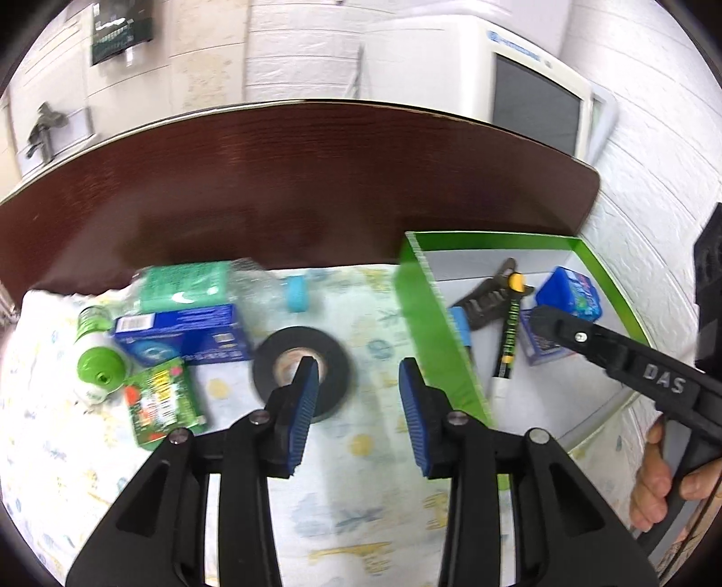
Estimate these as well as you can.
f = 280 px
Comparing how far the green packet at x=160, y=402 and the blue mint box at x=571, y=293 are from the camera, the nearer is the green packet.
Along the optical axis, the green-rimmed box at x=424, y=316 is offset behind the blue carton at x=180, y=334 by 2.0 inches.
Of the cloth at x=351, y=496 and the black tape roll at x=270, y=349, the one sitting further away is the black tape roll.
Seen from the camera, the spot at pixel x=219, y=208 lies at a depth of 7.4 inches.
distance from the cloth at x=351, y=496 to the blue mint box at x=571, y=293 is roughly 10.2 inches
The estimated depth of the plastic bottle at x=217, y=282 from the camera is 7.4 inches.
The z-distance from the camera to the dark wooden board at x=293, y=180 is 7.4 inches.
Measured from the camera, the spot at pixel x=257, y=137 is 6.1 inches away.
